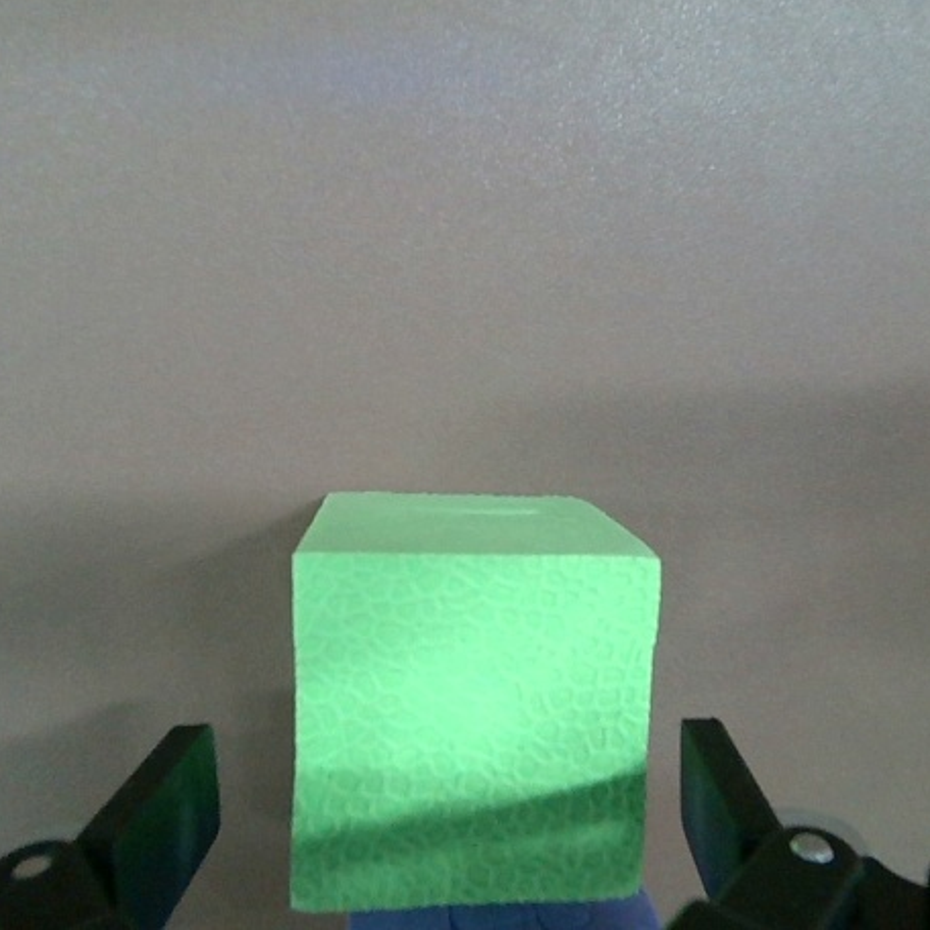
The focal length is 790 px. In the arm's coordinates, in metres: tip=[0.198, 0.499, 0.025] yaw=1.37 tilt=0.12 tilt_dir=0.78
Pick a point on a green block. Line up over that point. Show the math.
Green block: at (470, 694)
Going straight down, the gripper lands at: (452, 731)
Error right in the image ≈ 0.002 m
Error up in the image ≈ 0.024 m
Image right, in the arm's axes = (cos(yaw), sin(yaw)) = (cos(1.37), sin(1.37)) = (0.199, 0.980)
Image up, in the arm's axes = (-sin(yaw), cos(yaw)) = (-0.980, 0.199)
Move = error right · image right + error up · image up = 0.002 · (0.199, 0.980) + 0.024 · (-0.980, 0.199) = (-0.023, 0.007) m
New position = tip + move = (0.198, 0.499) + (-0.023, 0.007) = (0.175, 0.506) m
Distance to move = √((-0.023)² + 0.007²) = 0.024 m
Lined up before the move (within 0.02 m)? 0.024 ≥ 0.02, so no
